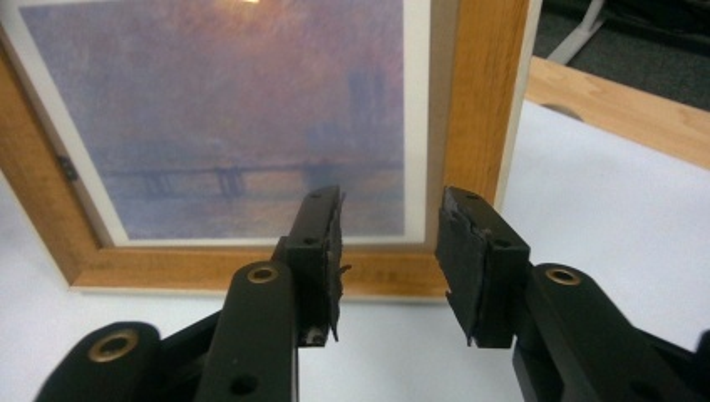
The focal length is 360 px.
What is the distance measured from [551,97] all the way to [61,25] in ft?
1.170

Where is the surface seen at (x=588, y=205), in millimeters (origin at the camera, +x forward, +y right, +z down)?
(241, 157, 2)

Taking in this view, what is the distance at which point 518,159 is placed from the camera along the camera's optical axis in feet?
0.878

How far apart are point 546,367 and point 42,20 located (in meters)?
0.197

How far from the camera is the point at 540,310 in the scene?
0.062m

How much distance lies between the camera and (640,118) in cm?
31.4

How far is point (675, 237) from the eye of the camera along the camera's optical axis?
0.224 m

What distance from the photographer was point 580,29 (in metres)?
1.393

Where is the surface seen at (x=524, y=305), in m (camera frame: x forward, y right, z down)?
(0.069, 0.033, 0.020)

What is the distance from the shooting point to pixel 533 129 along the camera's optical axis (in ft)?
0.934

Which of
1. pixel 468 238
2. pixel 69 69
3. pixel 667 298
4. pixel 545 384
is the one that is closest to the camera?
pixel 545 384

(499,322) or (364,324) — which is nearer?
(499,322)

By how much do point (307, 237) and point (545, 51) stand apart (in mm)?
1595

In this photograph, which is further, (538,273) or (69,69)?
(69,69)

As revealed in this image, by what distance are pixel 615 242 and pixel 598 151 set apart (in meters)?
0.078

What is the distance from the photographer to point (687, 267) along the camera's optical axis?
212mm

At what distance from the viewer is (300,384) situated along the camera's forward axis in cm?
18.8
